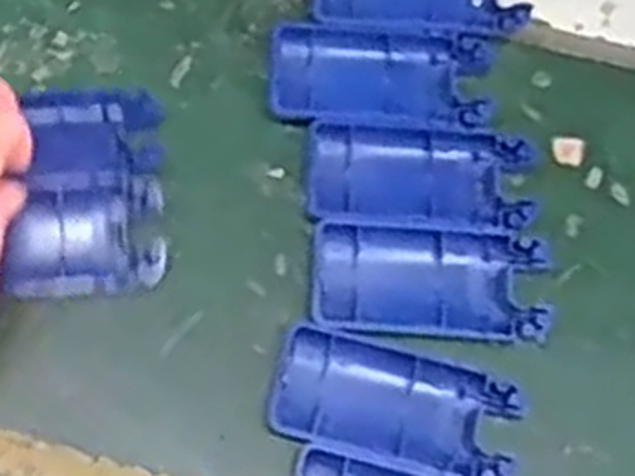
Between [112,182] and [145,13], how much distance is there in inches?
3.54

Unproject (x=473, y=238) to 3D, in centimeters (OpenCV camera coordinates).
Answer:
(6.3, 0.0, 49.5)

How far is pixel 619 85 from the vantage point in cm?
53.9

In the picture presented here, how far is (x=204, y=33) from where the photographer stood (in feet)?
1.706

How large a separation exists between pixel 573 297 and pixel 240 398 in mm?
144

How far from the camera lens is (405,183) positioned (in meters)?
0.503

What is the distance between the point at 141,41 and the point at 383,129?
0.376ft

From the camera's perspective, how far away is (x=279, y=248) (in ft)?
1.619

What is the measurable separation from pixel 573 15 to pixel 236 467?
9.81 inches

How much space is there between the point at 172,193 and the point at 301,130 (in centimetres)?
6.3

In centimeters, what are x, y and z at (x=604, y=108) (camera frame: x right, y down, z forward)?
(12.5, -5.8, 53.3)

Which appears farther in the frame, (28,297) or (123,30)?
(123,30)

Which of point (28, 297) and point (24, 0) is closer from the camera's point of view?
point (28, 297)

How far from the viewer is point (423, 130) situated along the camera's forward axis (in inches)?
19.97

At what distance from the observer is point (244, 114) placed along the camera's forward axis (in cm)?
51.1

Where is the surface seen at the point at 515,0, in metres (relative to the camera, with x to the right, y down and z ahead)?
(0.087, -0.106, 0.530)

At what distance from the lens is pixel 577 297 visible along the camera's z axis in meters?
0.502

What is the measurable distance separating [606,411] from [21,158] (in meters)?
0.254

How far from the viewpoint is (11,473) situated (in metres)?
0.453

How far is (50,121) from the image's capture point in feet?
1.622
